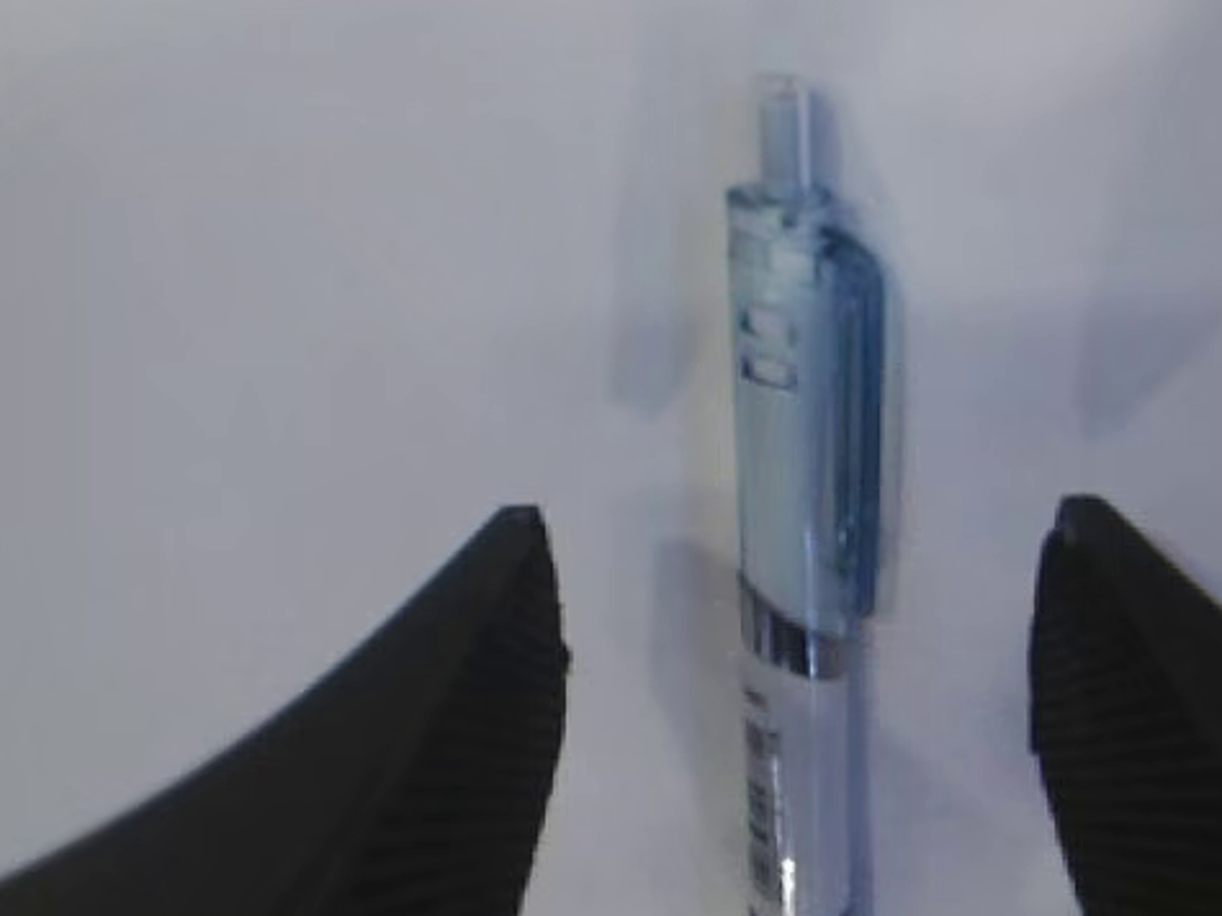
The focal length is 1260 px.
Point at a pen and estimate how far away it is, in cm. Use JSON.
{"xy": [806, 284], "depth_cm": 12.4}
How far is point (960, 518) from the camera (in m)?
0.139
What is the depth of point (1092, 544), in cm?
10.6
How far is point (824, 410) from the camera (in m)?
0.127
